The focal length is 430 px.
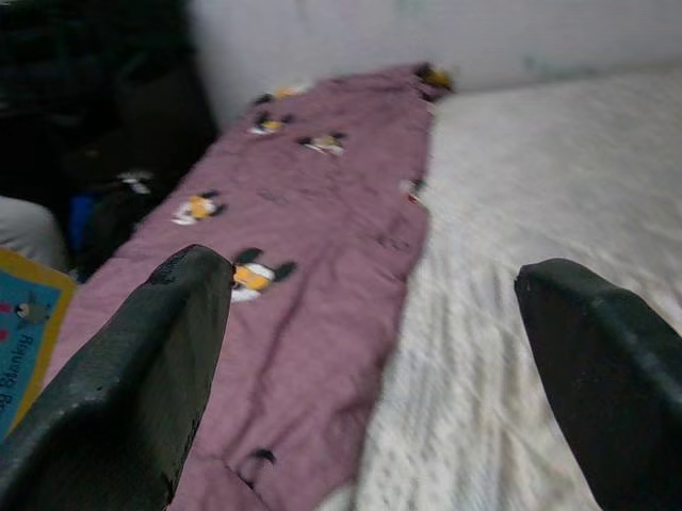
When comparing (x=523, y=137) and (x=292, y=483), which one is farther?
(x=523, y=137)

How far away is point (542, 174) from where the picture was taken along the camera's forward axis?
782 mm

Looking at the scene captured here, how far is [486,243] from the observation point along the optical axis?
2.170 ft

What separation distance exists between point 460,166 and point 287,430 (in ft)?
2.048

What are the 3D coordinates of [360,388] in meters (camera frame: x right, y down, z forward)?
(0.022, 0.145, 0.466)

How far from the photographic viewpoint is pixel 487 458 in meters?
0.410

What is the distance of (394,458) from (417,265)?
0.297 metres

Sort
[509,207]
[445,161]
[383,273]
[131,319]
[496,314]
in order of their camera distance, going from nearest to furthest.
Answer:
[131,319] → [496,314] → [383,273] → [509,207] → [445,161]

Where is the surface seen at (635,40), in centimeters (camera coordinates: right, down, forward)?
(69.8, -50.2, 103.0)

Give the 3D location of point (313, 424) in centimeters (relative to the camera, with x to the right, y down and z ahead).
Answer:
(-2.7, 17.5, 44.3)

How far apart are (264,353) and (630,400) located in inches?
20.35

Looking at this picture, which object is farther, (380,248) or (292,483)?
(380,248)

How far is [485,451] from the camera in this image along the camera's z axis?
415 millimetres

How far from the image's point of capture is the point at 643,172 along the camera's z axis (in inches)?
28.37

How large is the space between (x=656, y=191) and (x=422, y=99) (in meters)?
0.612

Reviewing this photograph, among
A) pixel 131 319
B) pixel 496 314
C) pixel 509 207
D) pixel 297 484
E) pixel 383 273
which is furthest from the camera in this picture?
pixel 509 207

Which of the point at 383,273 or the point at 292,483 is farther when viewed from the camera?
the point at 383,273

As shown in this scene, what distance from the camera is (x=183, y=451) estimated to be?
0.077 metres

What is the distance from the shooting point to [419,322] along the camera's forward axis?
1.853 feet

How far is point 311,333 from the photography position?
560mm

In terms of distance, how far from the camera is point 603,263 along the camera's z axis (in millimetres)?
576

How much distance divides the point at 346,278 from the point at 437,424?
0.249 m

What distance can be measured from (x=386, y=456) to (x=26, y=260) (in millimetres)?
353
